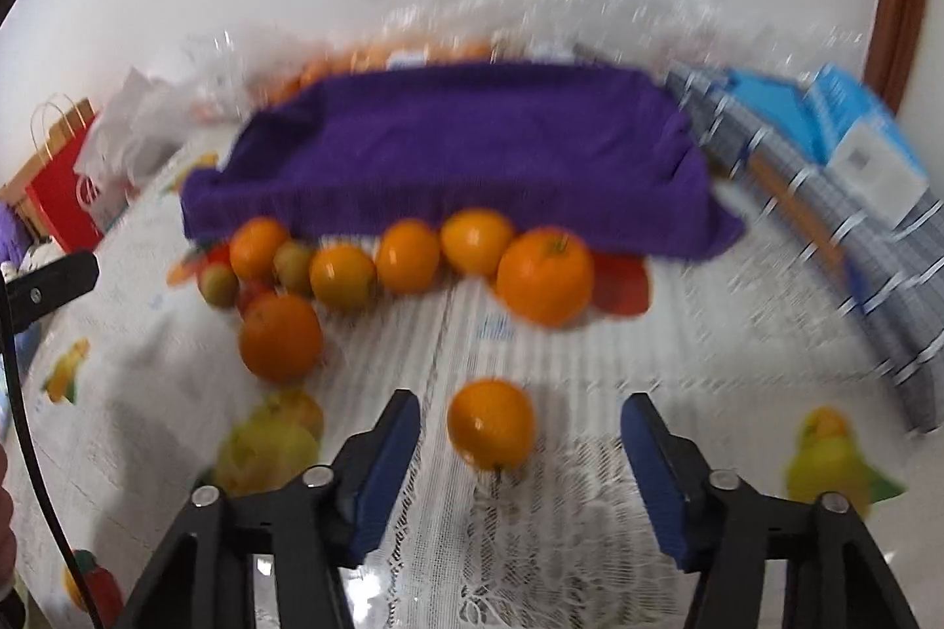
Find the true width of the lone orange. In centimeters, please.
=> 3.1
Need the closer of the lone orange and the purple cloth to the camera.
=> lone orange
